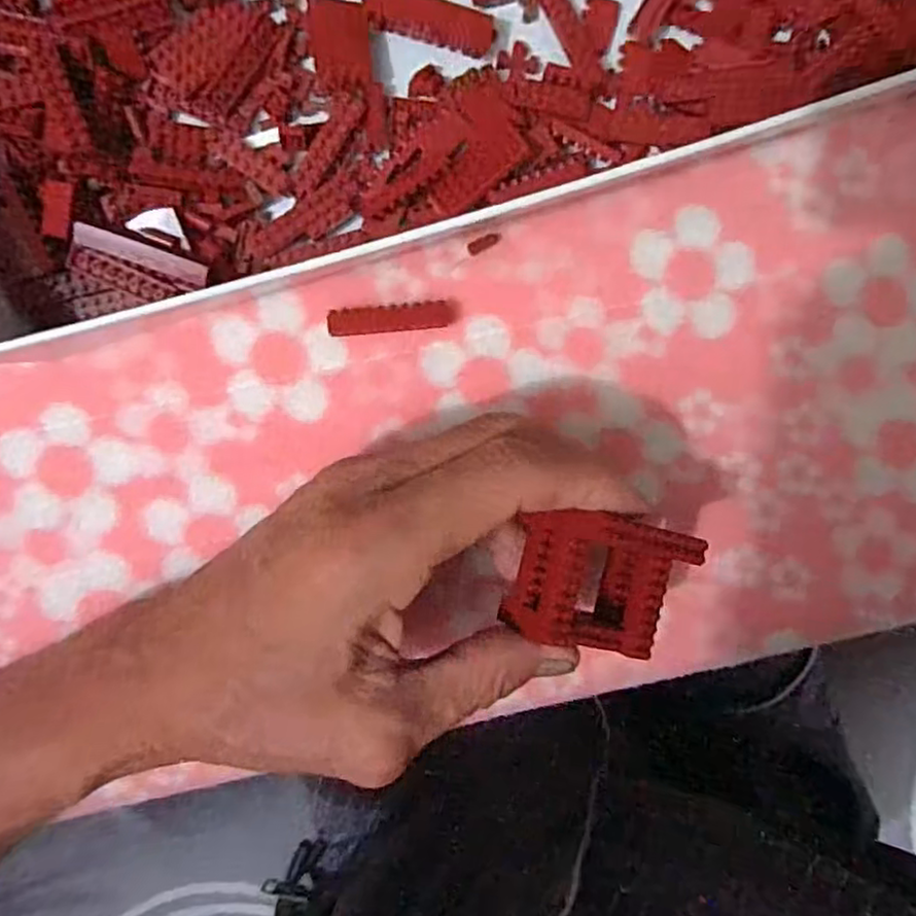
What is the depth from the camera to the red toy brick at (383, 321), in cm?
23.2
